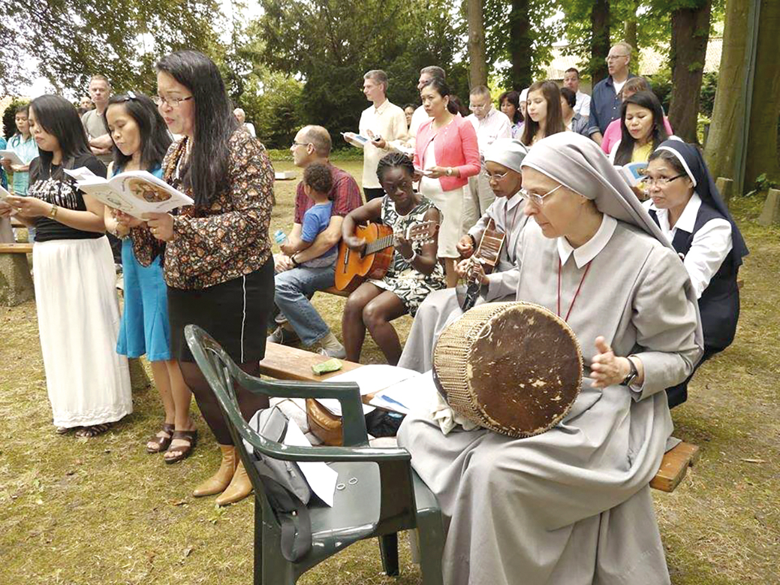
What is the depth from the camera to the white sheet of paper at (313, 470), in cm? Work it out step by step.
Edges: (290, 419), (333, 506)
Actual size across the view ≈ 34.8 cm
Size in the image = √((333 − 290)² + (506 − 419)²) = 97 px
Focal length ≈ 660 px
Depth = focal length × actual size / size in the image = 660 × 34.8 / 97 = 236.8 cm
